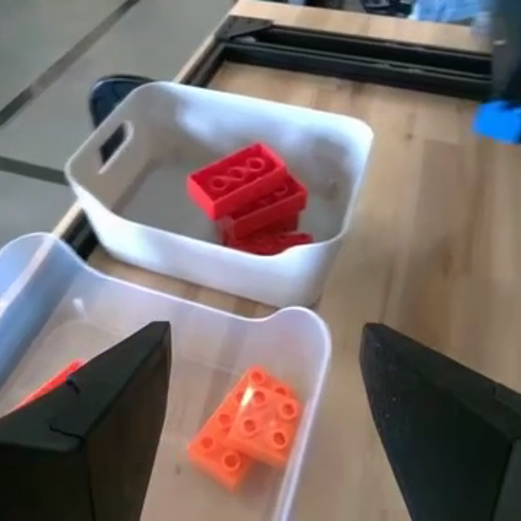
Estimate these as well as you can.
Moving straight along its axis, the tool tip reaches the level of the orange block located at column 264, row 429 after 11 centimetres.
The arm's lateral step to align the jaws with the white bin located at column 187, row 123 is 5 centimetres to the left.
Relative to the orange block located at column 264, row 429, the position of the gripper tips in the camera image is higher.
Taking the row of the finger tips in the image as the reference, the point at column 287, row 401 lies below it.
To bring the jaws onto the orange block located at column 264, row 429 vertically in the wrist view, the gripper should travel 11 centimetres down.
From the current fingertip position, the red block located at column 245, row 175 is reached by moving 0 centimetres to the left, 0 centimetres up and 24 centimetres forward.
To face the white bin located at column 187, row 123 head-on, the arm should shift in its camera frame up.
